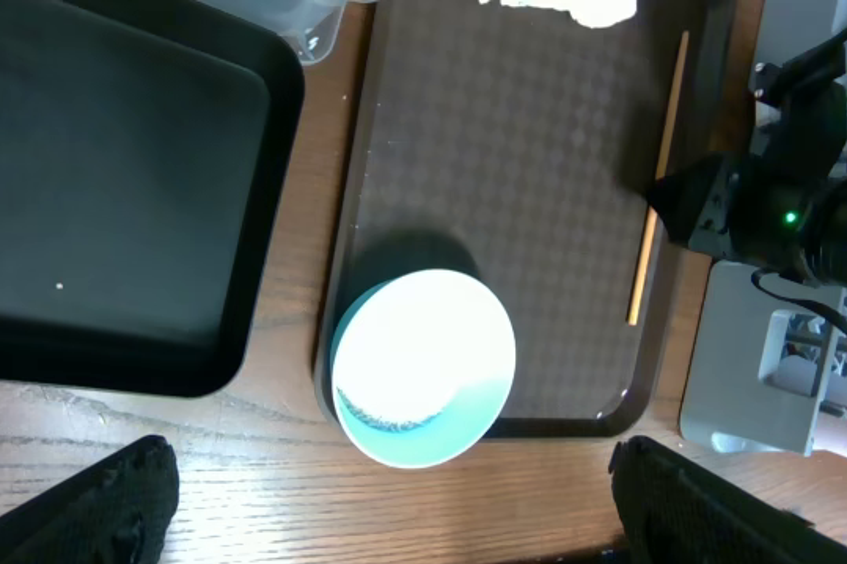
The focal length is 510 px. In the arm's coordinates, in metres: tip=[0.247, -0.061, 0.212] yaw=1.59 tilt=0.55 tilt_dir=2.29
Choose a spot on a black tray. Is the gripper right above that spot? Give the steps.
Black tray: pixel (95, 117)
Where the gripper would land: (231, 302)
Gap right in the picture ≈ -0.063 m
Gap up in the picture ≈ 0.097 m
Picture right, in the arm's axes = (cos(yaw), sin(yaw)) = (cos(1.59), sin(1.59)) = (-0.019, 1.000)
Picture up, in the arm's axes = (-sin(yaw), cos(yaw)) = (-1.000, -0.019)
Move = gap right × picture right + gap up × picture up = -0.063 × (-0.019, 1.000) + 0.097 × (-1.000, -0.019) = (-0.096, -0.065) m
Target = tip + move = (0.247, -0.061) + (-0.096, -0.065) = (0.151, -0.126) m
Distance to move = √((-0.096)² + (-0.065)²) = 0.116 m
Lined up (within 0.02 m)? 0.116 ≥ 0.02, so no
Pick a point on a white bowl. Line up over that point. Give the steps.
White bowl: pixel (423, 347)
Where the gripper would land: (231, 302)
Gap right in the picture ≈ 0.119 m
Gap up in the picture ≈ -0.035 m
Picture right, in the arm's axes = (cos(yaw), sin(yaw)) = (cos(1.59), sin(1.59)) = (-0.019, 1.000)
Picture up, in the arm's axes = (-sin(yaw), cos(yaw)) = (-1.000, -0.019)
Move = gap right × picture right + gap up × picture up = 0.119 × (-0.019, 1.000) + (-0.035) × (-1.000, -0.019) = (0.033, 0.120) m
Target = tip + move = (0.247, -0.061) + (0.033, 0.120) = (0.280, 0.059) m
Distance to move = √(0.033² + 0.120²) = 0.124 m
Lined up already (within 0.02 m)? 0.124 ≥ 0.02, so no
